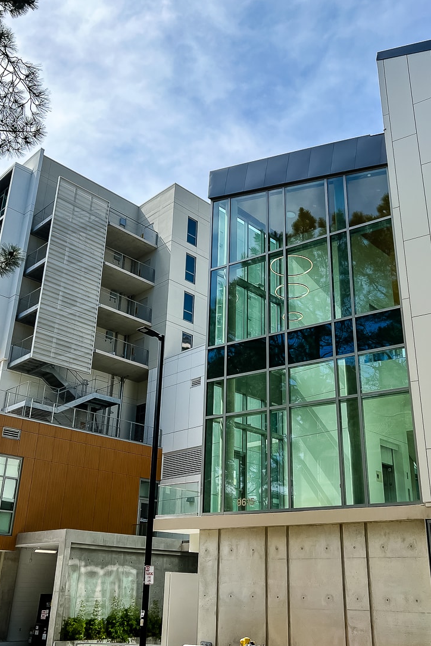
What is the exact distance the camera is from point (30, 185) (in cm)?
3747

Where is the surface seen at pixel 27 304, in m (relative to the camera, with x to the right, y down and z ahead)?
(-11.03, -1.10, 34.33)

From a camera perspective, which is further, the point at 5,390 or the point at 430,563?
the point at 5,390

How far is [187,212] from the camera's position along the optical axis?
138 ft

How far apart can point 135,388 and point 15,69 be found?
3158cm

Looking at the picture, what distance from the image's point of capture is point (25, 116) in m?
9.00

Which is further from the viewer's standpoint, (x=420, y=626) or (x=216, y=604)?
(x=216, y=604)

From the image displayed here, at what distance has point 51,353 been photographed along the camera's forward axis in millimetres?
32377

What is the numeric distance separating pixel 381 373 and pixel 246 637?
6946 mm

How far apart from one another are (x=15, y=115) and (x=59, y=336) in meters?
25.0

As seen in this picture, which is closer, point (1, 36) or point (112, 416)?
point (1, 36)

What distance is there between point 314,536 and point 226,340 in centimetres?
617

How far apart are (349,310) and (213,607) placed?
28.1 ft

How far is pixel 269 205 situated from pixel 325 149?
2.34 metres

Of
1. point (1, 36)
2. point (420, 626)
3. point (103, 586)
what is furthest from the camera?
point (103, 586)

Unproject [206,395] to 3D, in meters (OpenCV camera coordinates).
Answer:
(-0.26, 2.18, 17.39)

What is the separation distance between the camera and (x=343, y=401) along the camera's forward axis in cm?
1444

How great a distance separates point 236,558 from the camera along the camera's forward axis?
1534 centimetres

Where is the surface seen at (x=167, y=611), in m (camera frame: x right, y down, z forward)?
(-1.41, 8.50, 17.19)

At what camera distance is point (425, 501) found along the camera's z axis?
481 inches

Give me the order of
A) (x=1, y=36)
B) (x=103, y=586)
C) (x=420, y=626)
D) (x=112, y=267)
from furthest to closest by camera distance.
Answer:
(x=112, y=267), (x=103, y=586), (x=420, y=626), (x=1, y=36)

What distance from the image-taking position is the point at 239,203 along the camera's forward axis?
18962 millimetres

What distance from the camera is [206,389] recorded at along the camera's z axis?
1746cm
